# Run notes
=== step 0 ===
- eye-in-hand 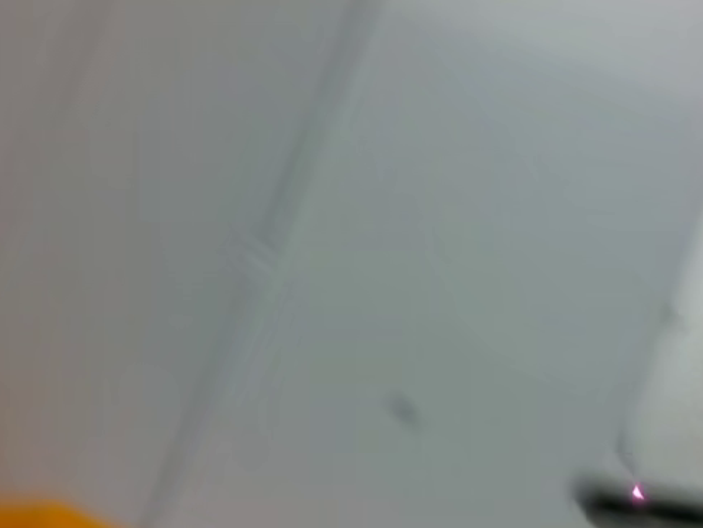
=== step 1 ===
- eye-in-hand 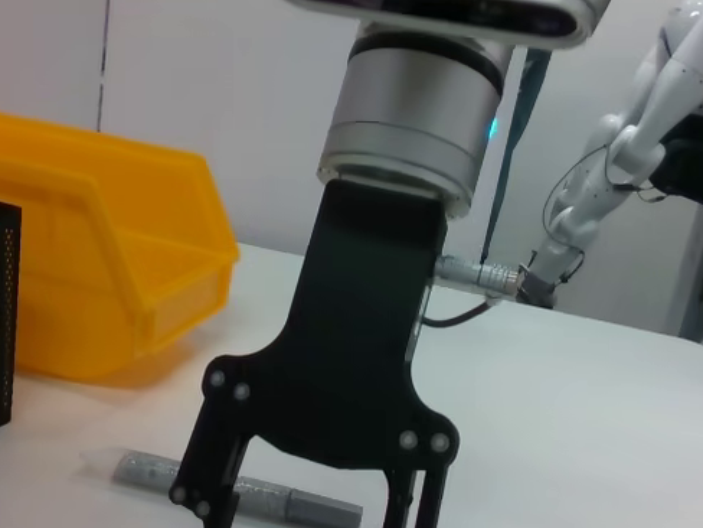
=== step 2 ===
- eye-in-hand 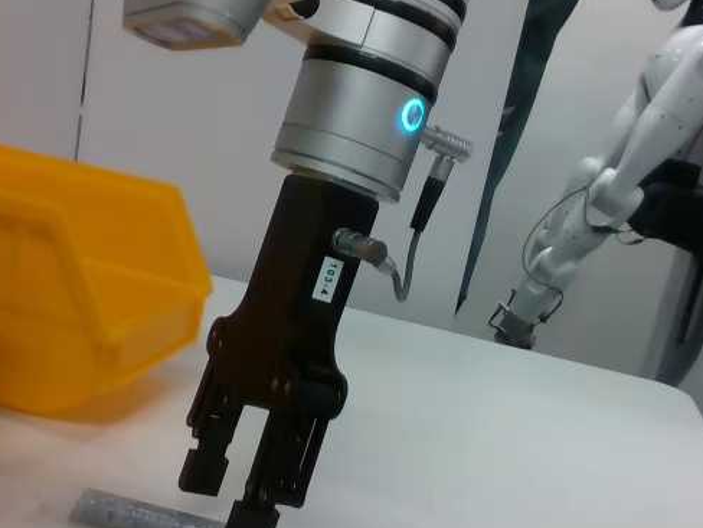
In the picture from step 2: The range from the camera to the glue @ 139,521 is 37.0cm.
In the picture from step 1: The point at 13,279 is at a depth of 40.5cm.
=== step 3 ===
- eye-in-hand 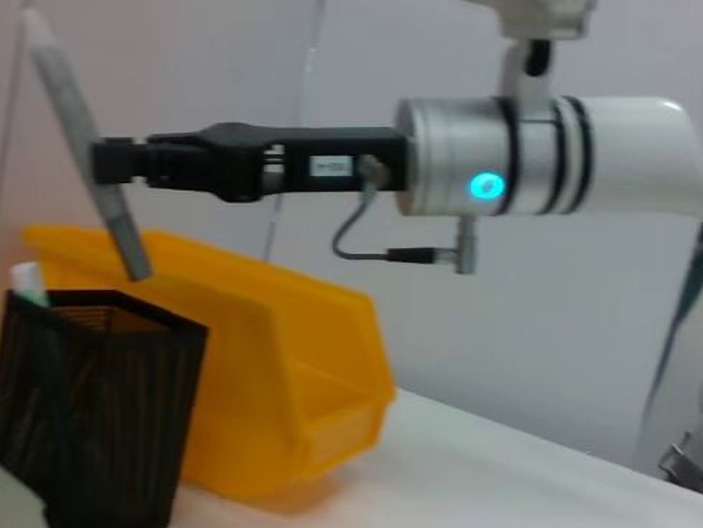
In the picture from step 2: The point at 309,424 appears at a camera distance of 32.4cm.
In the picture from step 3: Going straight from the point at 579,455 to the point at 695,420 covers 177.5cm.
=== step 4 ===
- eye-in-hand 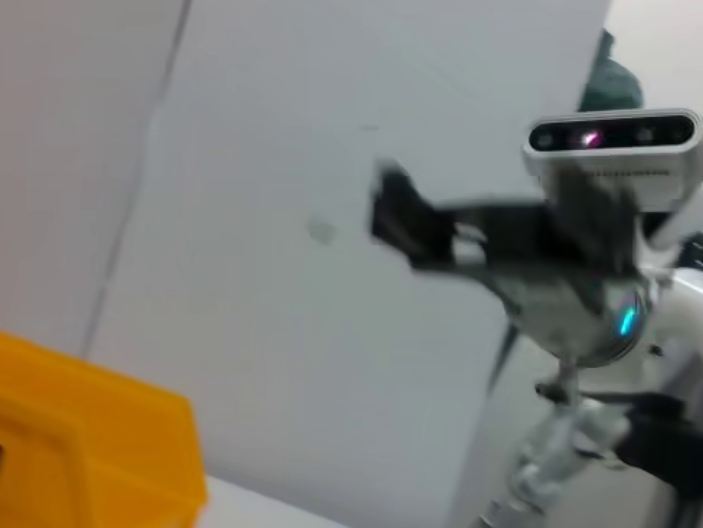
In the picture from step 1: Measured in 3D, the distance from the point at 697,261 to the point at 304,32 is 147.9cm.
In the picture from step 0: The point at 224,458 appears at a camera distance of 87.5cm.
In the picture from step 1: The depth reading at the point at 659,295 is 246.4cm.
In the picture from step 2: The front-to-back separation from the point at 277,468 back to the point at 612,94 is 207.7cm.
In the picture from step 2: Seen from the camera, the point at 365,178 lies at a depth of 32.1cm.
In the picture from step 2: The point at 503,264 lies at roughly 251.8cm from the camera.
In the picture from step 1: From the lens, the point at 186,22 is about 85.0cm away.
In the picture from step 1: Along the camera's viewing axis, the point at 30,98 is 75.4cm out.
